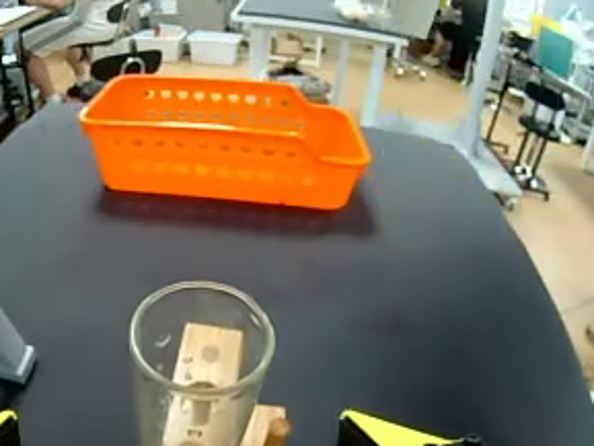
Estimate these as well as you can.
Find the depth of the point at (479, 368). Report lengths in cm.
33.1cm
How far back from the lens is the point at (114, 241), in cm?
37.4cm
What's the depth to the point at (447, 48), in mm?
4503mm
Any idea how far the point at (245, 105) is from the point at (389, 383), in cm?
36.6cm
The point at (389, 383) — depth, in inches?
12.0in
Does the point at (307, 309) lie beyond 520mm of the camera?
No
